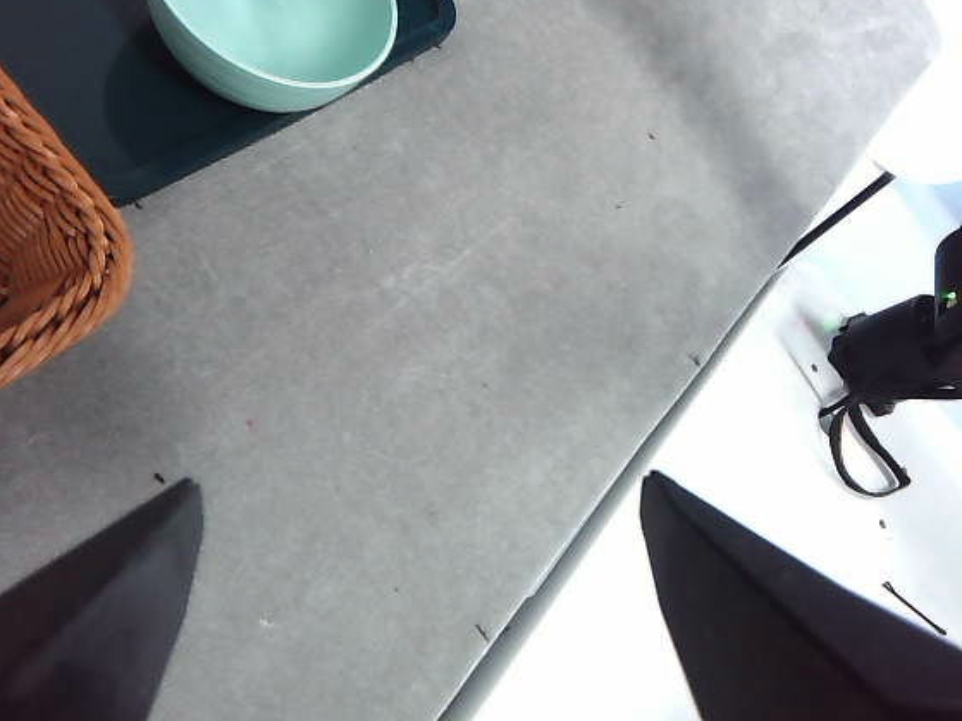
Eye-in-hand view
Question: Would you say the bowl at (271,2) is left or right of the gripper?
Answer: Left.

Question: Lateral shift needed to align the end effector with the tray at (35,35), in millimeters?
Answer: Left: 177 millimeters.

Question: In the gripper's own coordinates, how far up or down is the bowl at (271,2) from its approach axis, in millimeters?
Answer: Up: 78 millimeters.

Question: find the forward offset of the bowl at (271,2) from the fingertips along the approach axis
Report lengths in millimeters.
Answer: 349 millimeters.

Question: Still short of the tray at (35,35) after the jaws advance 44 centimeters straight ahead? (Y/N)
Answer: N.

